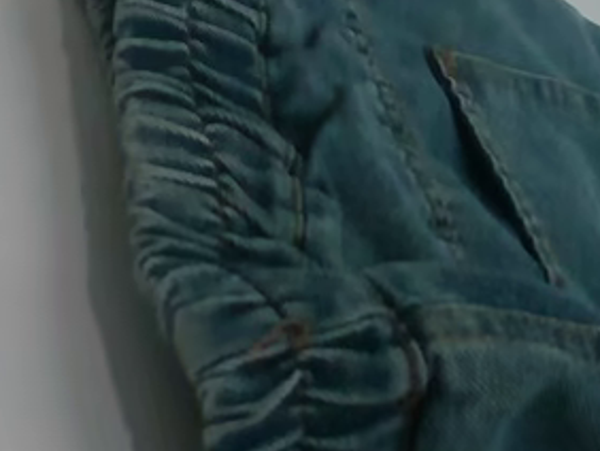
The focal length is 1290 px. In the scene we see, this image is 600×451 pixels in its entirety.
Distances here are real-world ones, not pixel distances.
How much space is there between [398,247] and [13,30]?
9.8 centimetres

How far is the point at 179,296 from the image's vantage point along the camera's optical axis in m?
0.242

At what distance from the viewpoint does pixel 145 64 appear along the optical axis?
286 mm

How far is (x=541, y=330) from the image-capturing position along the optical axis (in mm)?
278

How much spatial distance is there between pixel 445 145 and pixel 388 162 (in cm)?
6.1

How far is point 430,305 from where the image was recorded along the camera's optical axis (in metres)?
0.261

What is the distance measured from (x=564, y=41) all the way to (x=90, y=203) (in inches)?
9.69

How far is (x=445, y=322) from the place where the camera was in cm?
26.0

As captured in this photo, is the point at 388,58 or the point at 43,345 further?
the point at 388,58

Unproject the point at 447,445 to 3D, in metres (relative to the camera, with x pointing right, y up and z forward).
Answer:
(0.029, -0.043, 0.253)

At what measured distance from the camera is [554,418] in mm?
277

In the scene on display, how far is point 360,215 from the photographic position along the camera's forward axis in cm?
28.9

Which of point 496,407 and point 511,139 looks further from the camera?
point 511,139

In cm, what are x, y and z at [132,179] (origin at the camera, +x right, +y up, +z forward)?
(-3.4, 0.9, 26.5)

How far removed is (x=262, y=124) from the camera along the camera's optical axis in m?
0.291

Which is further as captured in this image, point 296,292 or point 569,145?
point 569,145

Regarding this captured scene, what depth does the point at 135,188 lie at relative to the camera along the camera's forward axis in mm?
263

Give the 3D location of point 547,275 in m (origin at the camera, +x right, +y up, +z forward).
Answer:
(0.068, -0.014, 0.355)

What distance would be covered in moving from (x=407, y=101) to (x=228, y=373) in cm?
14.8

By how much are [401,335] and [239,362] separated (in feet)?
0.111

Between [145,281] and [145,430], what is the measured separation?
0.028m
